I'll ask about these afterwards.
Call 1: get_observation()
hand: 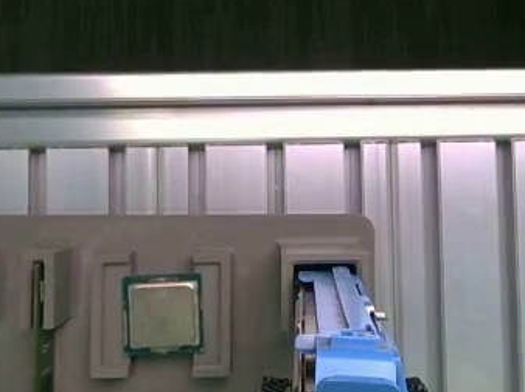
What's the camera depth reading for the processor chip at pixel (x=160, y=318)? About 296mm.
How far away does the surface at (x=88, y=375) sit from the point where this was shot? Close to 309mm.
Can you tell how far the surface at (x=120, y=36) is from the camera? Looks like 1129mm.
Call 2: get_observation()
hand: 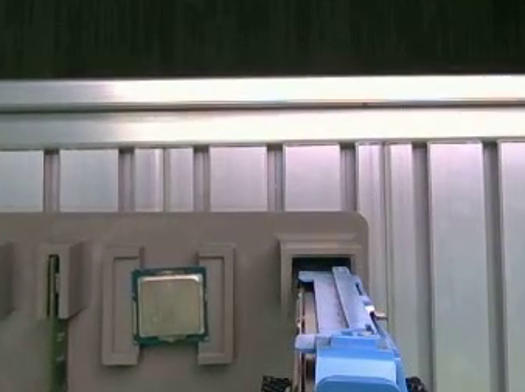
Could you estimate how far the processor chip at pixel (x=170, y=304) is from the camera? Close to 315mm.
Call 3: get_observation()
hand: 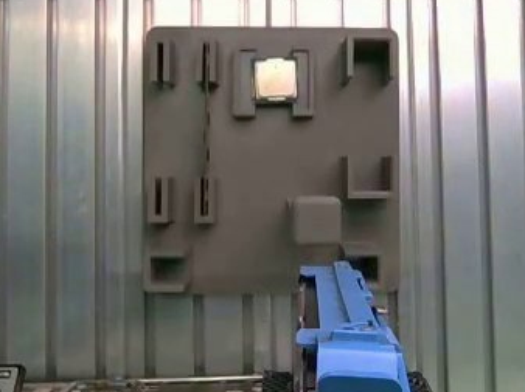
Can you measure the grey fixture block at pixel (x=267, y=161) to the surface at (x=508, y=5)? Around 246mm, point to point.
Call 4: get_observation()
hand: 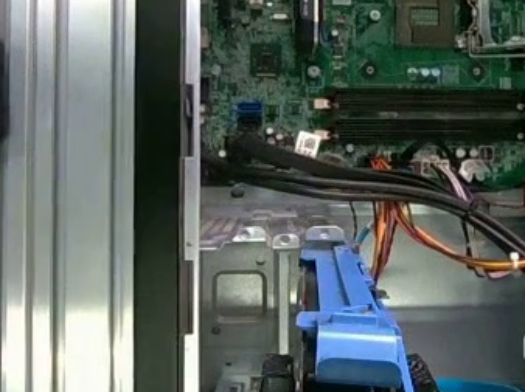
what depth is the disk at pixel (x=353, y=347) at Estimated at 129mm.
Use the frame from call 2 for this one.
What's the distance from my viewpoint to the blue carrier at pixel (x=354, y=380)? Maybe 130mm.
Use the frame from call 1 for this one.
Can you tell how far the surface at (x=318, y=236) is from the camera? Looks like 304mm.
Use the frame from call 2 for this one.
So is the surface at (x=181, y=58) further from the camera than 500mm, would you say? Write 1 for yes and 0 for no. 1
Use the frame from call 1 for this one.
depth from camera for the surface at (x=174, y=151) It's about 314mm away.
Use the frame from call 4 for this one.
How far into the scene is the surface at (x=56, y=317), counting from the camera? Its depth is about 445mm.
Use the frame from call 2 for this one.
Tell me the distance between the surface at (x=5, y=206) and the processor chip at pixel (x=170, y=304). My estimate is 103mm.
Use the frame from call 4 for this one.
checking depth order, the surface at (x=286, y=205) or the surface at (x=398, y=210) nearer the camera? The closer one is the surface at (x=398, y=210).
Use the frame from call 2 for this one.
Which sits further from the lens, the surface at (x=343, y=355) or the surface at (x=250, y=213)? Probably the surface at (x=250, y=213).
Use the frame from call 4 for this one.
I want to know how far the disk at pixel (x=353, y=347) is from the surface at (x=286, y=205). Roughly 301mm.
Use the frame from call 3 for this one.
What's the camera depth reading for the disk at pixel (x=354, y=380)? Roughly 120mm from the viewpoint.
